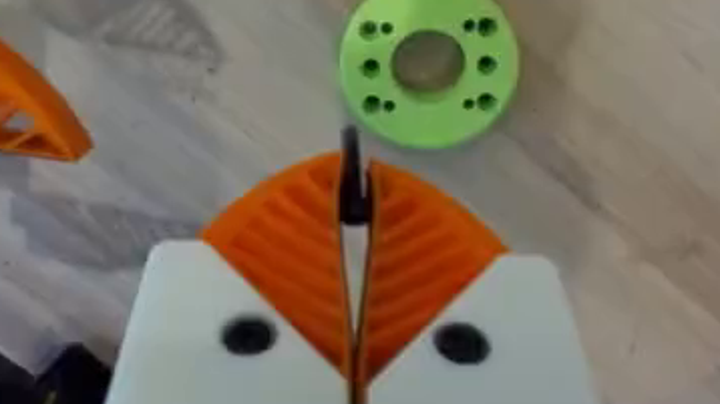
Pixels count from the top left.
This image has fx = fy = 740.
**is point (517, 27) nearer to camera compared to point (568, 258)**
Yes

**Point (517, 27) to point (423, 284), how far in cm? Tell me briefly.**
Around 24.8 cm, point to point.

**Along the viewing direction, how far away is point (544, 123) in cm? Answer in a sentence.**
I'd estimate 39.3 cm.

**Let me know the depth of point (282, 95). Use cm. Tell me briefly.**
39.2 cm from the camera.

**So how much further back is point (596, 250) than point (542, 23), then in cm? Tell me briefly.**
Roughly 5.7 cm.

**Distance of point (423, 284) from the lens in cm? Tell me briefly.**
Around 15.6 cm.

